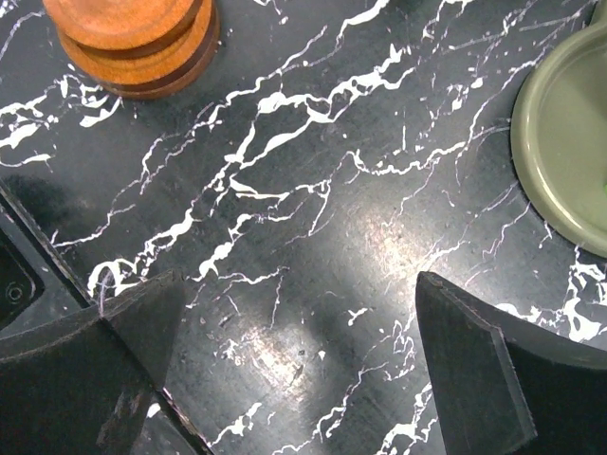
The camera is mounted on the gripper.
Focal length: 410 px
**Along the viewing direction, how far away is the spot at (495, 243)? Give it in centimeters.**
Approximately 27.4 cm.

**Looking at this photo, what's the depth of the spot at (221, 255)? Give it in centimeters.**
Approximately 28.7 cm.

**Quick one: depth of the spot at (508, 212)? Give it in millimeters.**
Approximately 276 mm.

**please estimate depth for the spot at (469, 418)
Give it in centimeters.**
Approximately 9.6 cm.

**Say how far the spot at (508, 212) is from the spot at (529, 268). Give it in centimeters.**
Approximately 4.0 cm.

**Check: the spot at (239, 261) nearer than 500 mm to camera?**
Yep.

